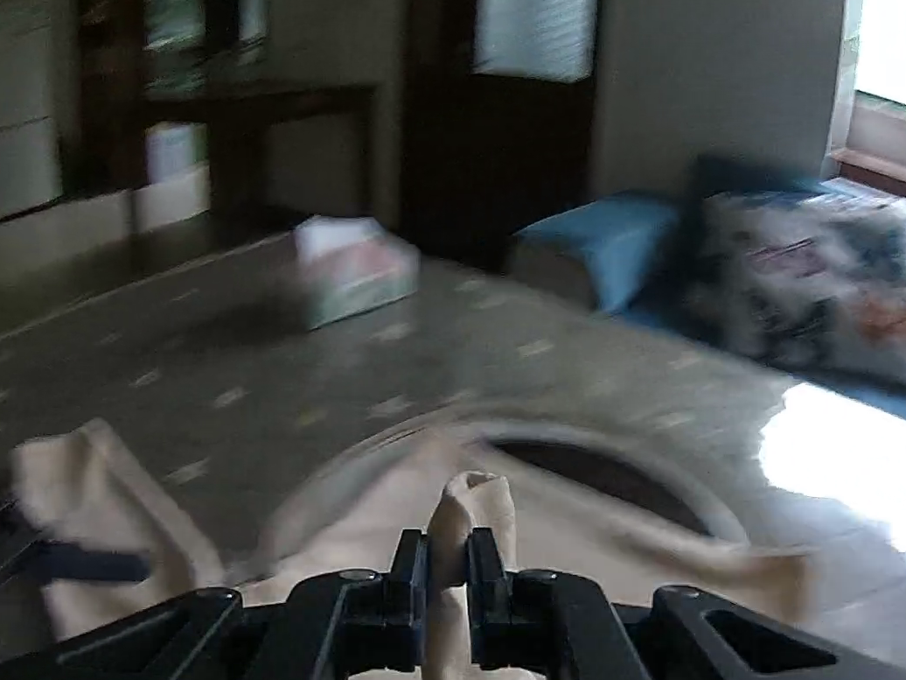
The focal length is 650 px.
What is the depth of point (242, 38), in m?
2.90
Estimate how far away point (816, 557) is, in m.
0.38
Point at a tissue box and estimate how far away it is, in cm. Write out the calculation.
Position in the image: (353, 269)
Endpoints: (338, 219), (368, 310)
Span in pixels = sqrt((368 - 338)^2 + (310 - 219)^2) = 96 px
True span: about 10.1 cm
Depth = focal length * true span / span in pixels = 650 * 10.1 / 96 = 68.4 cm
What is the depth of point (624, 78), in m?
1.90
